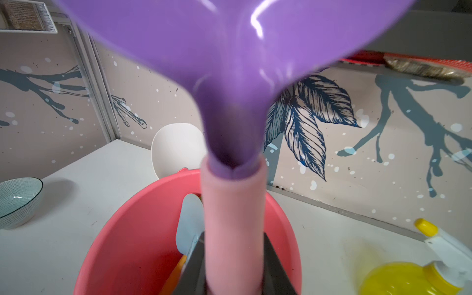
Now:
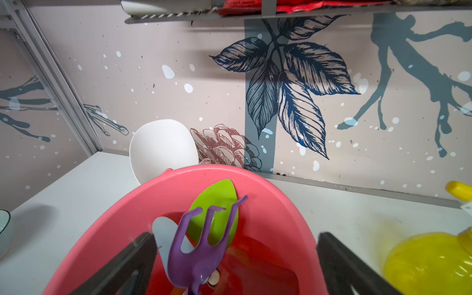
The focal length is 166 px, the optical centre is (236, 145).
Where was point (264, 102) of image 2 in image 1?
[273, 120]
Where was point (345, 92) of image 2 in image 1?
[347, 123]
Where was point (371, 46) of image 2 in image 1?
[375, 88]
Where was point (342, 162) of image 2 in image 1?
[338, 186]
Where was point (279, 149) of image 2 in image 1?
[281, 164]
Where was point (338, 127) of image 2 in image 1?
[338, 154]
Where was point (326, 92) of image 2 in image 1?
[330, 121]
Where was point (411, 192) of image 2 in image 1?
[400, 225]
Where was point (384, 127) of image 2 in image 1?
[380, 161]
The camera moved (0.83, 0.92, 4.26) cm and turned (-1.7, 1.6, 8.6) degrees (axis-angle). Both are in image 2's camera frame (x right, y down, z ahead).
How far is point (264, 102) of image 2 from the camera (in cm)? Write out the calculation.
In image 1: (273, 120)
Lens distortion: small
With the camera's turn undone = (273, 120) rotated by (1.7, -1.6, -8.6) degrees = (264, 110)
Parallax in y = 110 - 102 = 8 px, too small to triangulate
Depth by eye ≈ 41.4 cm
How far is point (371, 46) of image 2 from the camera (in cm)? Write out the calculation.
In image 1: (375, 88)
Lens distortion: small, but non-square pixels can throw off triangulation
Depth by eye ≈ 31.3 cm
